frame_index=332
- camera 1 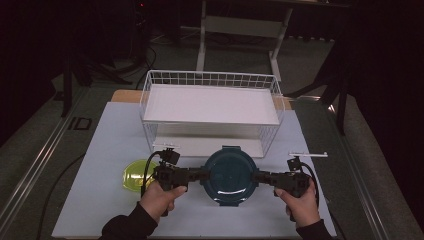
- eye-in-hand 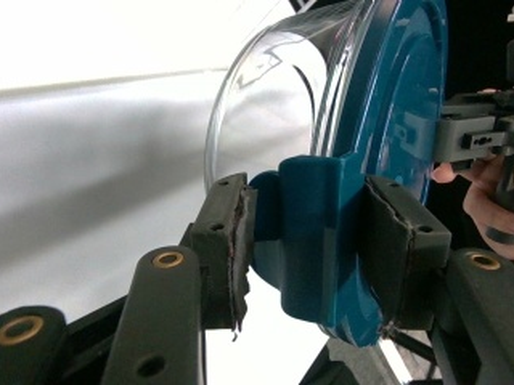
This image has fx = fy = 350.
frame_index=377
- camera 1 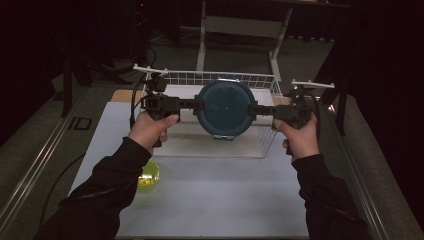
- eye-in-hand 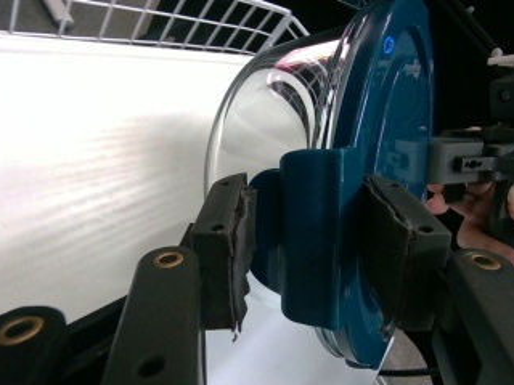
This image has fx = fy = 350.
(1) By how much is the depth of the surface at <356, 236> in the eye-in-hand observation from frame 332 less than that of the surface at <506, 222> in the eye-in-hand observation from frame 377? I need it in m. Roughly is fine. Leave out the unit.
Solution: 0.14
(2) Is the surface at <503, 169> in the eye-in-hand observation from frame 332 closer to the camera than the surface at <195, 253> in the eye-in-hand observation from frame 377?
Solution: no
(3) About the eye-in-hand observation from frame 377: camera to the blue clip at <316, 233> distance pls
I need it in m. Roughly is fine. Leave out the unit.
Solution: 0.10
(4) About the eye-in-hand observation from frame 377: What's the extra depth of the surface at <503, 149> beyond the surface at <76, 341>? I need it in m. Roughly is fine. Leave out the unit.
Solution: 0.13
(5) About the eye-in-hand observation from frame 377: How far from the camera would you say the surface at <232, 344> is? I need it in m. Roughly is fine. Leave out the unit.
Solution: 0.39
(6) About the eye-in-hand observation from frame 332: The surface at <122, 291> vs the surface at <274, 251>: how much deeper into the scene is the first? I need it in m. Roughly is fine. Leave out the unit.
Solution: 0.09
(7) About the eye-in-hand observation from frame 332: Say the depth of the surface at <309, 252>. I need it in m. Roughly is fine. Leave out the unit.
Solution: 0.10
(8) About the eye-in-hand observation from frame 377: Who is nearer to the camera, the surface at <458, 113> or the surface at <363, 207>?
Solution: surface at <363, 207>
